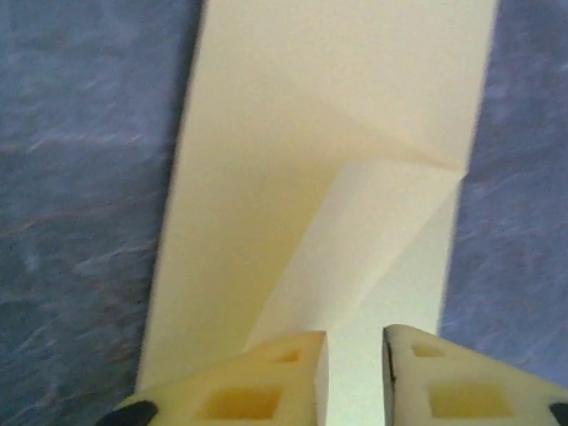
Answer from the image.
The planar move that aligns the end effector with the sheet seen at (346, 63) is 3mm to the left and 44mm up.
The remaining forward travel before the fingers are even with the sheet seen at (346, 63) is 52mm.
